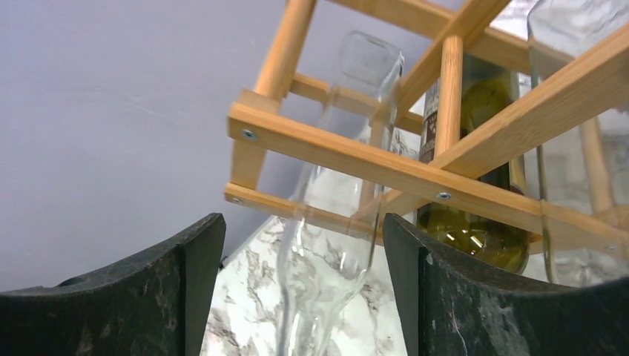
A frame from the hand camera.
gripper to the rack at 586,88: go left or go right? right
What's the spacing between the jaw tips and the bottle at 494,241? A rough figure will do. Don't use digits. five inches
